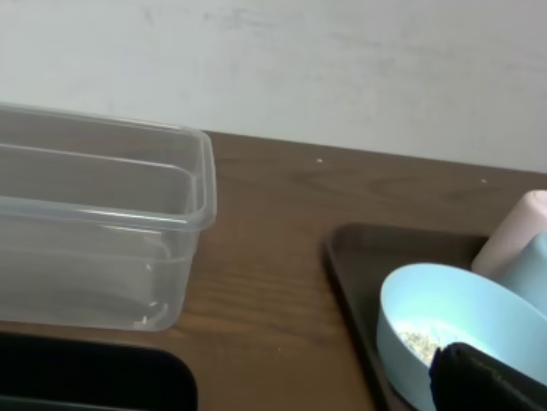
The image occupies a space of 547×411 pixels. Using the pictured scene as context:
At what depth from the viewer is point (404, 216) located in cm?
52.6

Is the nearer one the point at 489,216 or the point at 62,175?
the point at 62,175

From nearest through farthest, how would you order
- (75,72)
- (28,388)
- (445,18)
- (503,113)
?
(28,388), (75,72), (445,18), (503,113)

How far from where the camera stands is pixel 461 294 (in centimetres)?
36.6

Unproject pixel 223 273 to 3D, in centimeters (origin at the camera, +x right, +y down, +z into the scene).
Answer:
(-4.1, 5.4, 37.7)

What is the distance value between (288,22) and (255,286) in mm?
333

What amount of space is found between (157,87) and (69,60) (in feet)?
0.353

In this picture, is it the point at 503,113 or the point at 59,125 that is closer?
the point at 59,125

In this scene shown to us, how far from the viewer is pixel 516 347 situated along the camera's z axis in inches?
13.70

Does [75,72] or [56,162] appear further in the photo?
[75,72]

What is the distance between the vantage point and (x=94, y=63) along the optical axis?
54.1cm

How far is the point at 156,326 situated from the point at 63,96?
1.222 feet

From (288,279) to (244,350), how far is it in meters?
0.088

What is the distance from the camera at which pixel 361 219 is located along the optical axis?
1.641 feet

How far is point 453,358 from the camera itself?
0.094 metres

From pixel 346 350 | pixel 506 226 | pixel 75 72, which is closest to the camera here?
pixel 346 350

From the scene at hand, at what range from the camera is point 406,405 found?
1.013 feet

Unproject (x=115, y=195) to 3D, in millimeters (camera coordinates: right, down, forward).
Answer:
(-128, -8, 373)

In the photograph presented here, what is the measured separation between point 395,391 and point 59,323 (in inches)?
8.63

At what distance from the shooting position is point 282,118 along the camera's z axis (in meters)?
0.619

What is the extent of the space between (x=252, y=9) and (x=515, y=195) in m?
0.398

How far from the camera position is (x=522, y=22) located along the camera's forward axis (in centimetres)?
61.3

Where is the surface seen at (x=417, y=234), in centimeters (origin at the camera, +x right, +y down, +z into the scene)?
(13.5, 2.7, 47.7)
